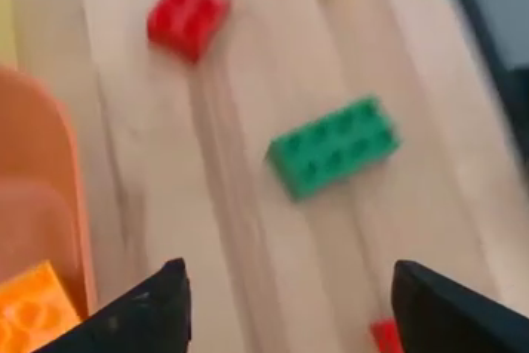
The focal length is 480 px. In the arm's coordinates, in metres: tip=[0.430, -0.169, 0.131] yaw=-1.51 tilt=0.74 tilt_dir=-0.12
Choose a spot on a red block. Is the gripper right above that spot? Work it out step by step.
Red block: pixel (185, 20)
Going straight down, the gripper lands at: (226, 346)
Error right in the picture ≈ -0.028 m
Error up in the picture ≈ 0.162 m
Picture right, in the arm's axes = (cos(yaw), sin(yaw)) = (cos(-1.51), sin(-1.51)) = (0.061, -0.998)
Picture up, in the arm's axes = (-sin(yaw), cos(yaw)) = (0.998, 0.061)
Move = error right × picture right + error up × picture up = -0.028 × (0.061, -0.998) + 0.162 × (0.998, 0.061) = (0.160, 0.038) m
Goal = tip + move = (0.430, -0.169) + (0.160, 0.038) = (0.590, -0.131) m
Distance to move = √(0.160² + 0.038²) = 0.164 m
Lined up (within 0.02 m)? 0.164 ≥ 0.02, so no
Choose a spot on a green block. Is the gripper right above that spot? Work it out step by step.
Green block: pixel (347, 141)
Going straight down, the gripper lands at: (226, 346)
Error right in the picture ≈ 0.056 m
Error up in the picture ≈ 0.099 m
Picture right, in the arm's axes = (cos(yaw), sin(yaw)) = (cos(-1.51), sin(-1.51)) = (0.061, -0.998)
Picture up, in the arm's axes = (-sin(yaw), cos(yaw)) = (0.998, 0.061)
Move = error right × picture right + error up × picture up = 0.056 × (0.061, -0.998) + 0.099 × (0.998, 0.061) = (0.102, -0.050) m
Goal = tip + move = (0.430, -0.169) + (0.102, -0.050) = (0.532, -0.219) m
Distance to move = √(0.102² + (-0.050)²) = 0.114 m
Lined up (within 0.02 m)? 0.114 ≥ 0.02, so no
